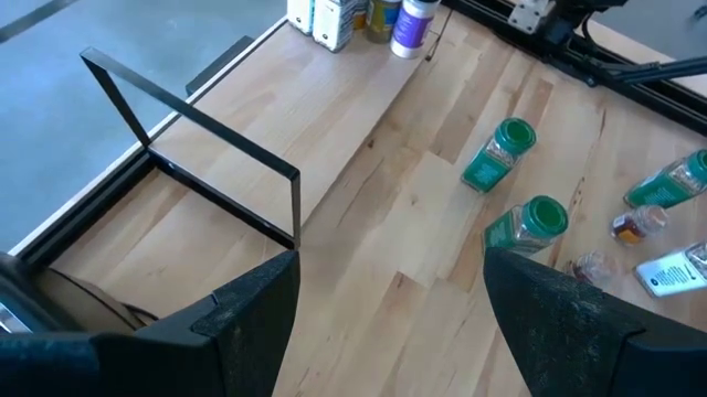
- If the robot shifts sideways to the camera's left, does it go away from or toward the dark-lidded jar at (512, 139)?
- away from
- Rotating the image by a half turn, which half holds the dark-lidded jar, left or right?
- left
